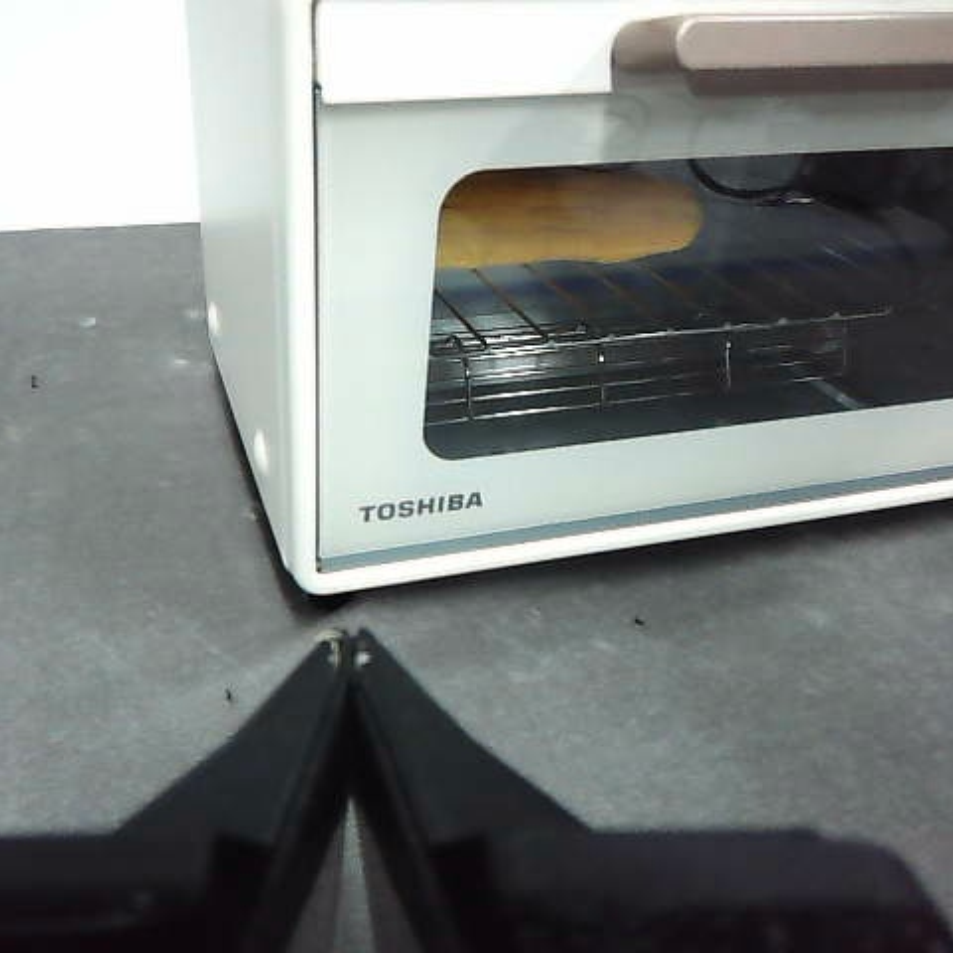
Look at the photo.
What distance is the handle from the robot's fingertips? Roughly is fine. Tell me briefly. The distance from the fingertips to the handle is 172 mm.
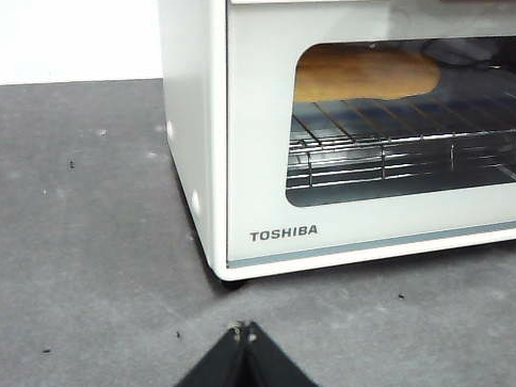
What distance is the oven from the robot's fingertips? Roughly is fine. Tell me briefly. The distance from the fingertips to the oven is 146 mm.
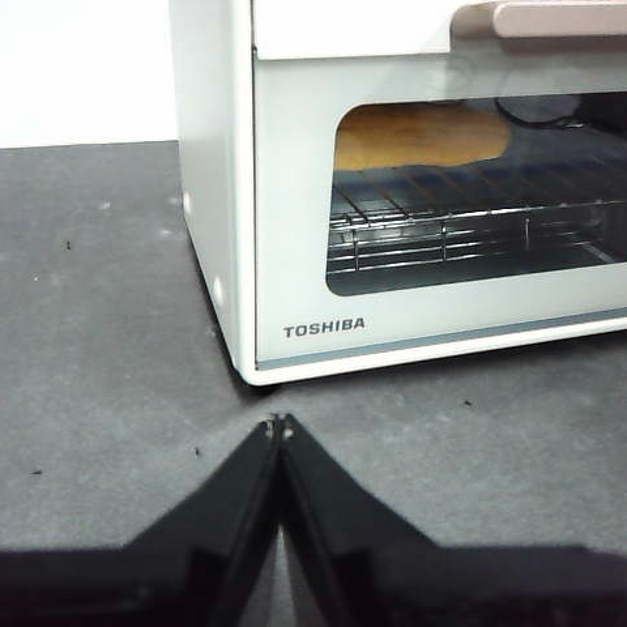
What distance is the handle from the robot's fingertips? Roughly is fine. Tell me briefly. The distance from the fingertips to the handle is 165 mm.
